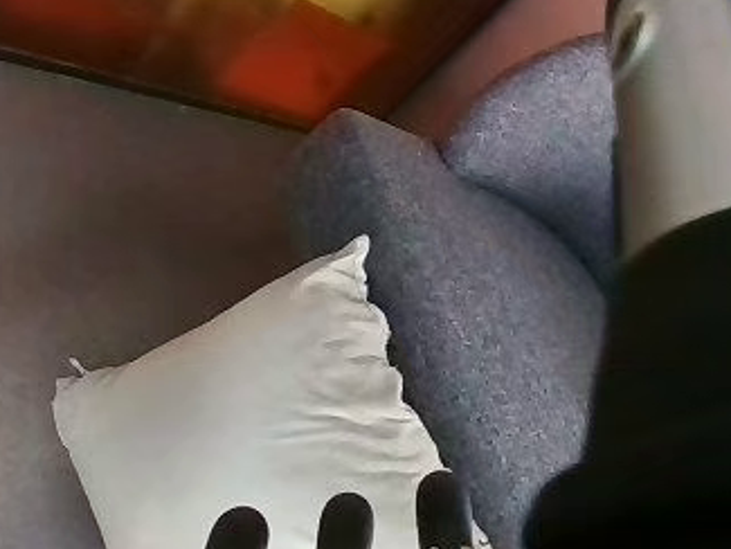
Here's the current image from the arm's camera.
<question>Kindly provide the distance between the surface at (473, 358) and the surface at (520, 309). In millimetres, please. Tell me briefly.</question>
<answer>It comes to 146 mm.</answer>
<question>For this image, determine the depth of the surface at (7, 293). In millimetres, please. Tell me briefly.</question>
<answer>The camera is 794 mm from the surface at (7, 293).</answer>
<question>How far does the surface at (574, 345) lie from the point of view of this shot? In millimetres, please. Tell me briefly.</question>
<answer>I'd say 870 mm.</answer>
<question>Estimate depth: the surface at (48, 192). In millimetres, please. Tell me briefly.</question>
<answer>Looks like 916 mm.</answer>
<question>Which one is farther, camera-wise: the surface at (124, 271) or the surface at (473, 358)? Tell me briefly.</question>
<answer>The surface at (124, 271) is the farther one.</answer>
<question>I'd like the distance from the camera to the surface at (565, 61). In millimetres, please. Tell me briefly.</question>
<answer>It's roughly 894 mm from the lens.</answer>
